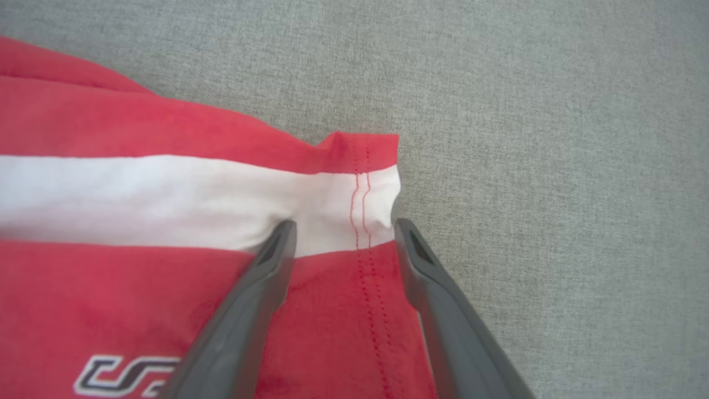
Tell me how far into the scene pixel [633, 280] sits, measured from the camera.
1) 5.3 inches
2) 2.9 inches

1

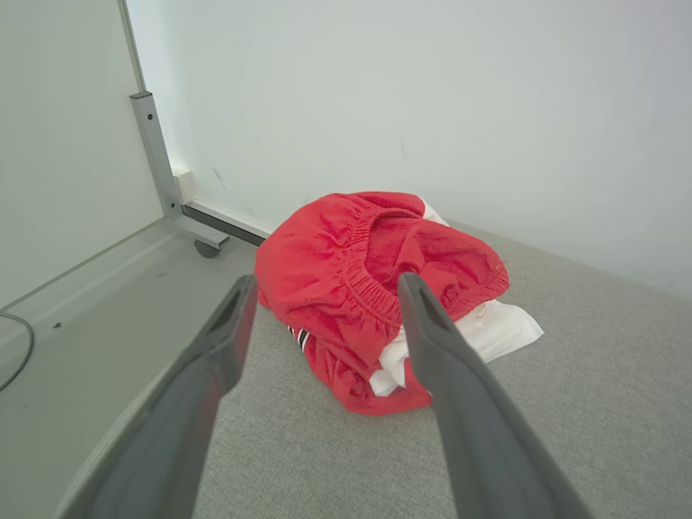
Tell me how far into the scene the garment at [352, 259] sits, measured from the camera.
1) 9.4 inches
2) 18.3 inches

1

